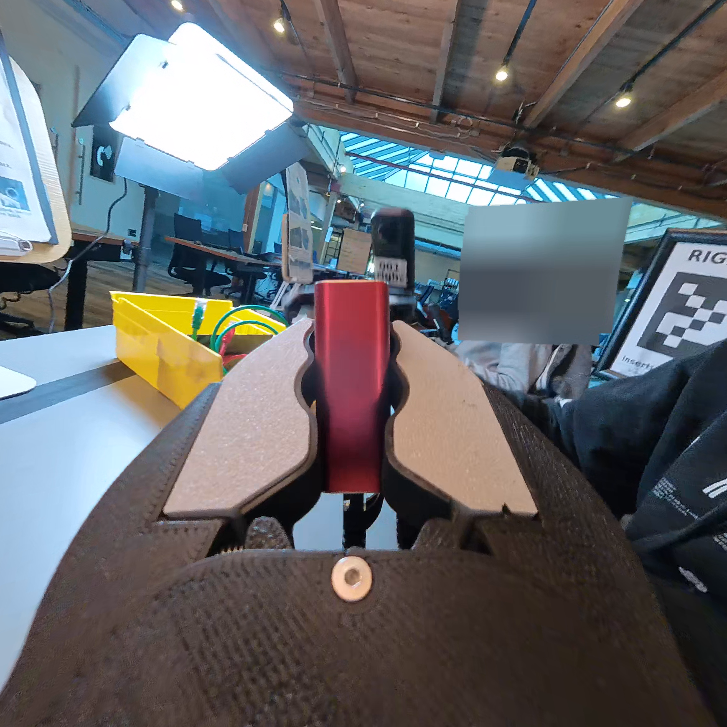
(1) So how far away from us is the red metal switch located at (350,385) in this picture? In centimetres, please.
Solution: 10.3 centimetres
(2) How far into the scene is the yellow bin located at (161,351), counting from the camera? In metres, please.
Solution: 0.432 metres
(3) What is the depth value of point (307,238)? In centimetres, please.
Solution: 134.8 centimetres
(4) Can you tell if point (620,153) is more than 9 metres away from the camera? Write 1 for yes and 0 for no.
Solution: 0
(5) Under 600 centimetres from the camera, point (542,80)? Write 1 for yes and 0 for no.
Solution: 1
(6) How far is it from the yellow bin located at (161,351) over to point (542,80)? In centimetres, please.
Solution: 488.2 centimetres
